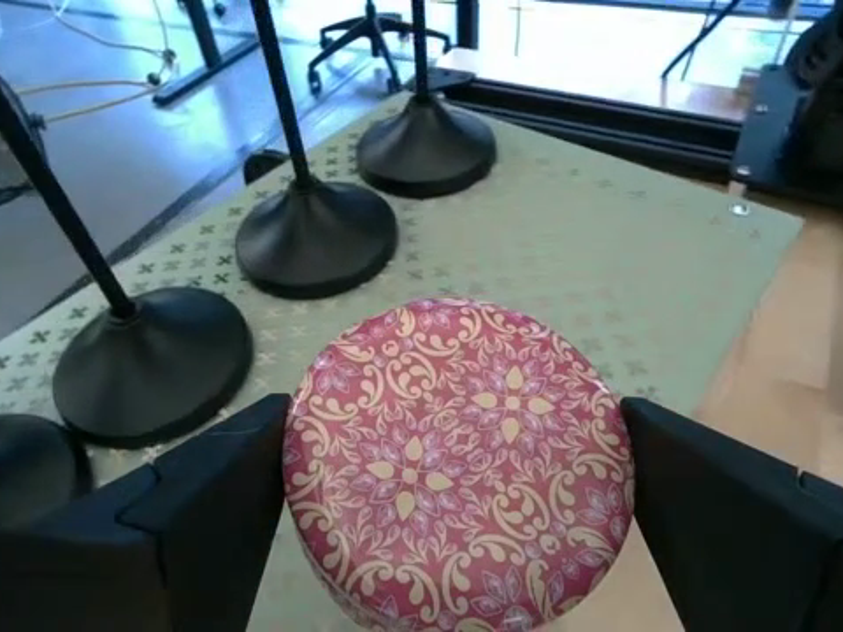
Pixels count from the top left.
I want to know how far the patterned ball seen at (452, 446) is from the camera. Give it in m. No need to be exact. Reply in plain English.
Maybe 0.10 metres.
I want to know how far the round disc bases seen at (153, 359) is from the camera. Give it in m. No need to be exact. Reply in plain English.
Maybe 0.18 metres.
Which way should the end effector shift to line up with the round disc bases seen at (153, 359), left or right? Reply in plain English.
Pretty sure it's left.
